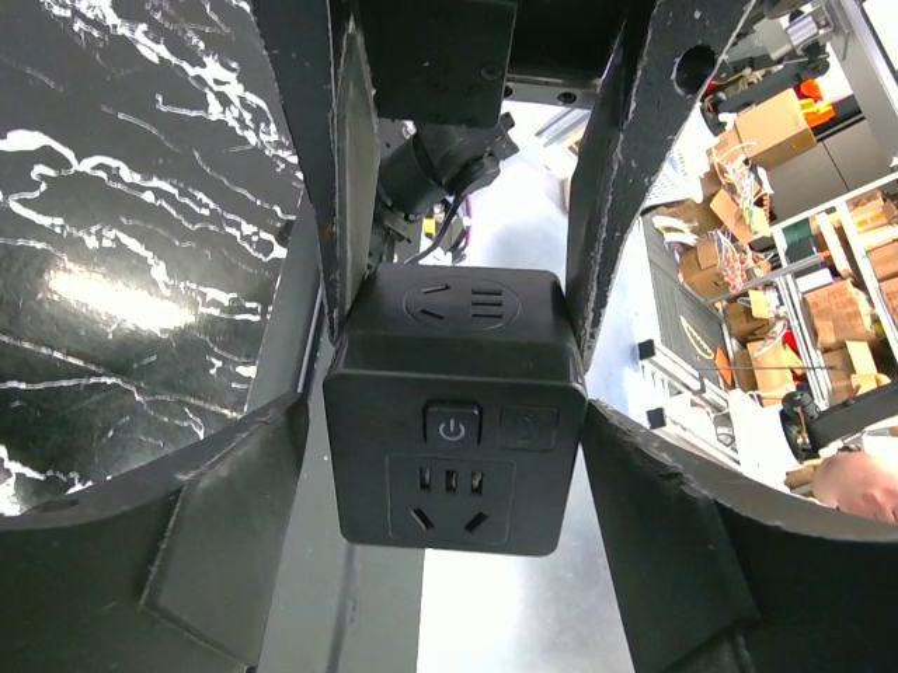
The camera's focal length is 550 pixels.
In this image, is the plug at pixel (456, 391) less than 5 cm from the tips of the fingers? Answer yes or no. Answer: Yes.
